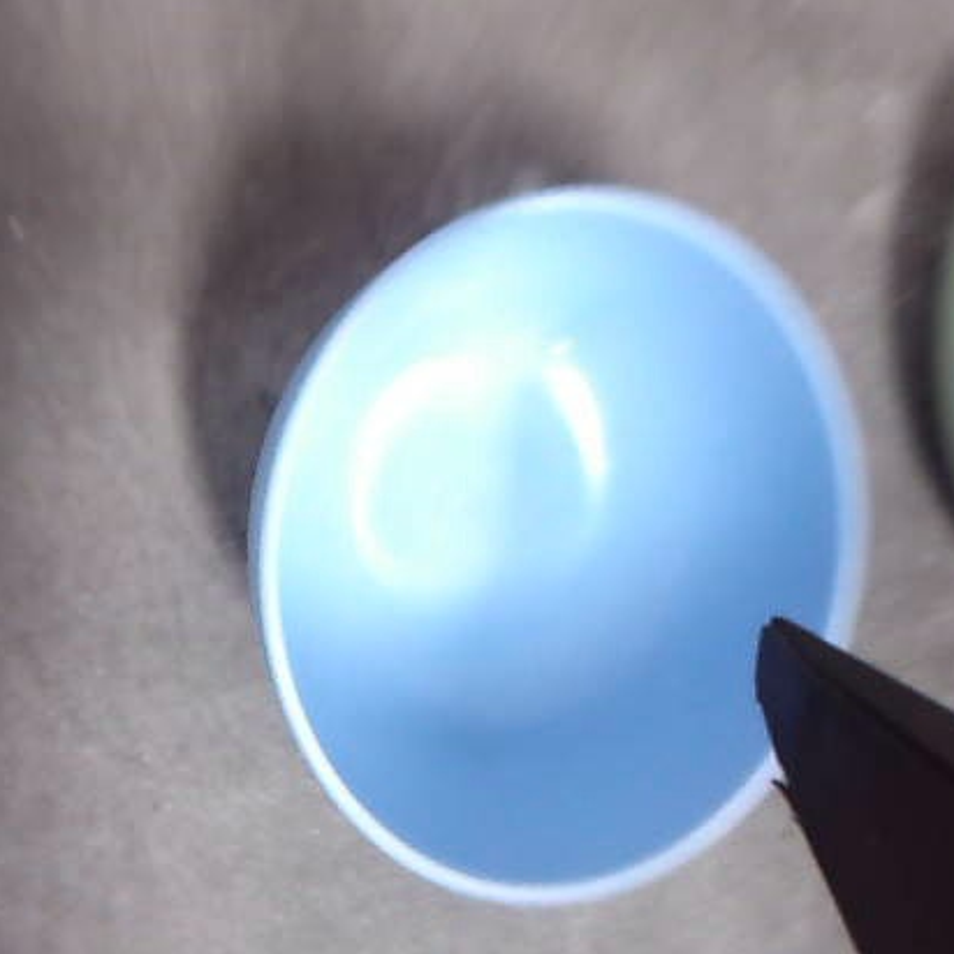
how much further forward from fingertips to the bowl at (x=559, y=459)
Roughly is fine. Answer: 0.13 m
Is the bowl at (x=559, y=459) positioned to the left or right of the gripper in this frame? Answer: right
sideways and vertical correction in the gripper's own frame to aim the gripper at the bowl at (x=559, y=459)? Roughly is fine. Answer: 0.05 m to the right, 0.03 m down
